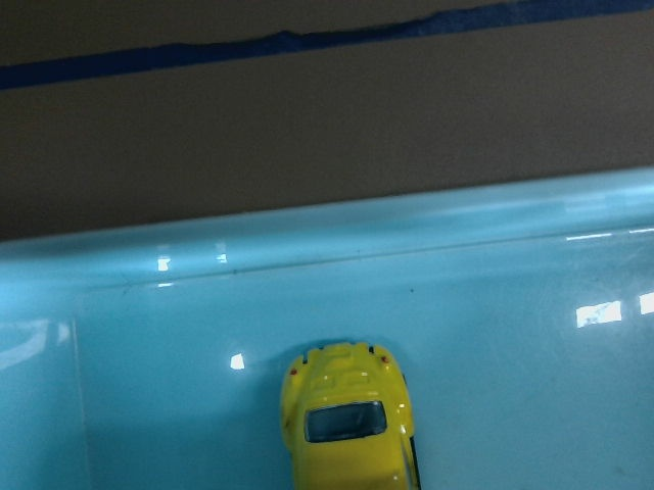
* **range to pixel column 251, row 117:** 19.4 cm.
* **distance from pixel column 390, row 306 to pixel column 251, row 117:** 9.5 cm.
* **pixel column 571, row 52 depth estimate:** 19.1 cm.
